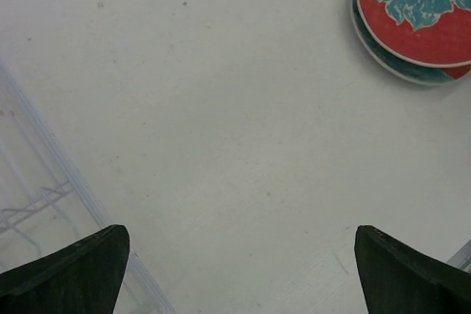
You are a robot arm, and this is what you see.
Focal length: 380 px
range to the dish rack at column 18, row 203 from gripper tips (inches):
14
